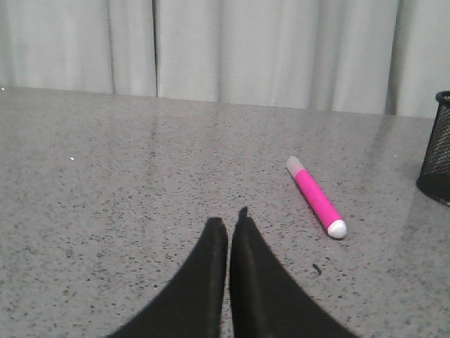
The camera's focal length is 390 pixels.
What distance along the pointing axis separates the jaws from the pen at (332,221)? Answer: ~16.3 centimetres
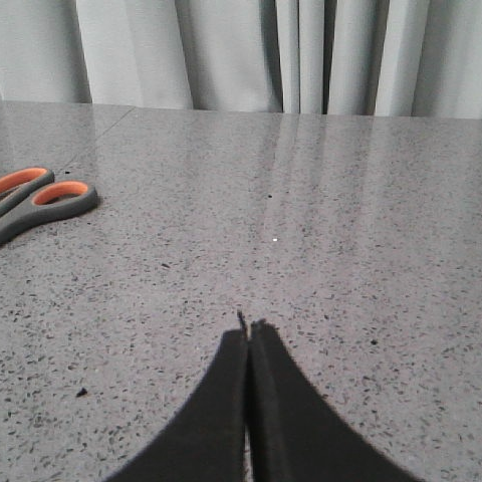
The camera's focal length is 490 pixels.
What distance along the pointing axis separates the jaws from the scissors at (23,200)? Answer: ~24.0 centimetres
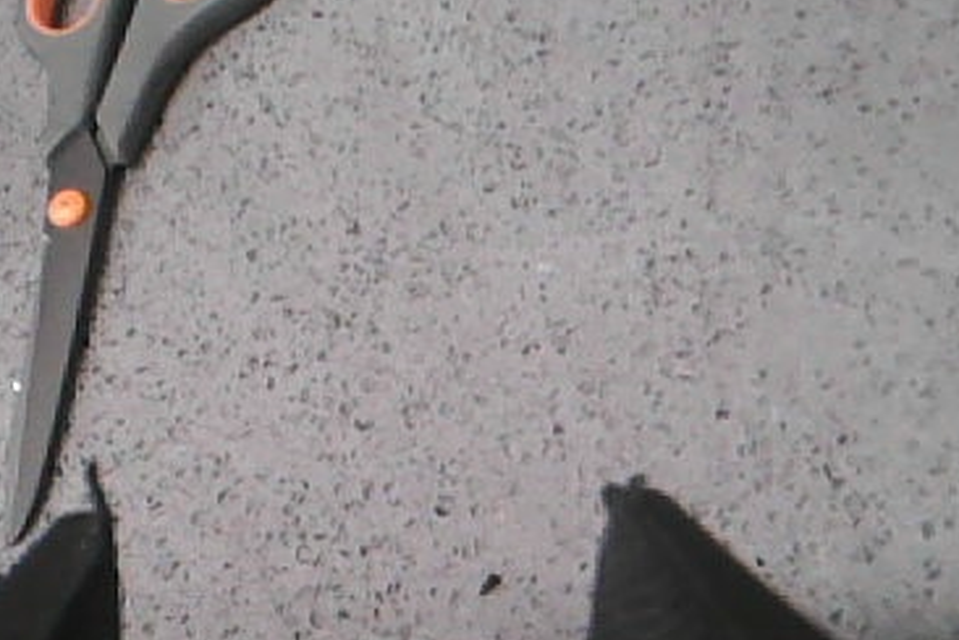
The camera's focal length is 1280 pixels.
What distance along the pointing axis separates the jaws from the scissors at (124,51)? Answer: ~22.8 centimetres
